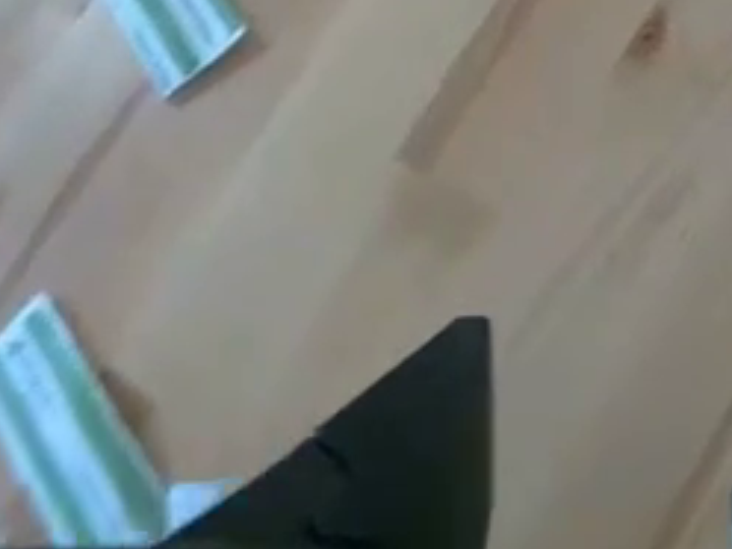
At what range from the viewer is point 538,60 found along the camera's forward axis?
10.71 inches

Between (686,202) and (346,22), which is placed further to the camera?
(346,22)

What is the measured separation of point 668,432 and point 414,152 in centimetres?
10.8

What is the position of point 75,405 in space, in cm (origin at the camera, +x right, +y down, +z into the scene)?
(-8.2, 3.7, 30.4)

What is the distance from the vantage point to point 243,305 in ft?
0.958

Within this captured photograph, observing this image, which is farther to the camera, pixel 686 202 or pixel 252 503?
pixel 686 202

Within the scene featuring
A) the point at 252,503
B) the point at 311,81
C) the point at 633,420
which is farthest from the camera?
the point at 311,81

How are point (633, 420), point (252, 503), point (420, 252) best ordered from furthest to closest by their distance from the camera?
point (420, 252) → point (633, 420) → point (252, 503)

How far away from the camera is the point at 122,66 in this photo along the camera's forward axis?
331 mm

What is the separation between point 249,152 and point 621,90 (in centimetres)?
11.6

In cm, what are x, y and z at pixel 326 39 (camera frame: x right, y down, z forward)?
(-1.2, -7.4, 30.2)

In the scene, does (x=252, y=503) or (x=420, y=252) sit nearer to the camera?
(x=252, y=503)

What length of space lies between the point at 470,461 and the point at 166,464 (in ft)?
0.717

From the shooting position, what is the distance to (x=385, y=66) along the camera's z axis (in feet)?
0.959

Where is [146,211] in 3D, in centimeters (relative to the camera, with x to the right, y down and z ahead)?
(-6.6, -2.0, 31.3)

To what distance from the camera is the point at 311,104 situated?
11.76 inches

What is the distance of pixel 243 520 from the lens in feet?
0.221

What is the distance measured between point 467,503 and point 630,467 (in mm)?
166

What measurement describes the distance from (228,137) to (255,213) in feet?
0.092

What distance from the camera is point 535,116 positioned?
0.881 feet

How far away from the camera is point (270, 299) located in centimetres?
28.9

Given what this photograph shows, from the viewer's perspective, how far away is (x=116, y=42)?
0.334 meters
